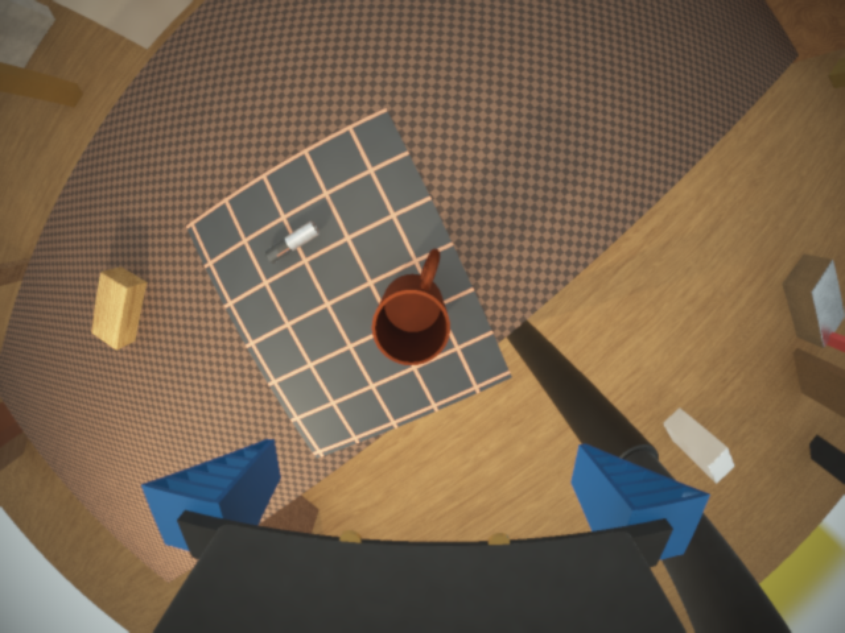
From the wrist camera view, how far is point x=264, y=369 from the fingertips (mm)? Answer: 392 millimetres in a straight line.
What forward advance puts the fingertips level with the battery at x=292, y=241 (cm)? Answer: 30.0 centimetres in the pointing direction.
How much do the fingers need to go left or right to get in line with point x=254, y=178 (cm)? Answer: Probably 20.5 centimetres to the left.
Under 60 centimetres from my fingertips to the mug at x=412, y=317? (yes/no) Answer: Yes
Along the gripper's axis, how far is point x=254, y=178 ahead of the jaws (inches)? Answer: Something like 12.4 inches.
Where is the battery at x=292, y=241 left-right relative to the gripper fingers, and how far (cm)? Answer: Should be 15.1 centimetres to the left.
